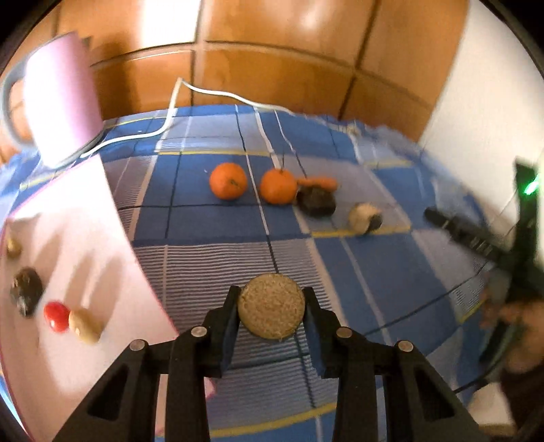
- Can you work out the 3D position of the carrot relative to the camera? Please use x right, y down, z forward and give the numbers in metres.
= 0.073, -0.068, 0.254
